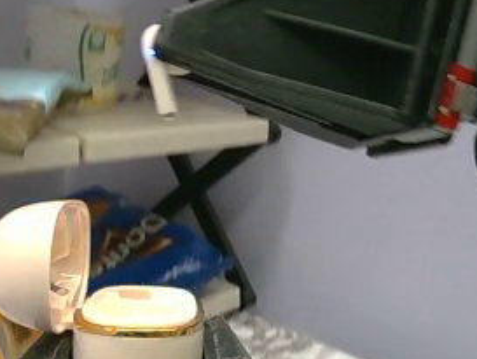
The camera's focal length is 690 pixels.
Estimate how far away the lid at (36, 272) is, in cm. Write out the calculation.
Actual size ≈ 2.2 cm
Edges: (36, 204), (36, 330)
Size in pixels = 330 - 204 = 126 px
Distance from the camera = focal length · actual size / size in pixels = 690 · 2.2 / 126 = 12.0 cm
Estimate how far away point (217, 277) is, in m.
0.786
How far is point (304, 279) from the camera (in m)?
0.815
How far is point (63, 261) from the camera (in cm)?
12.8
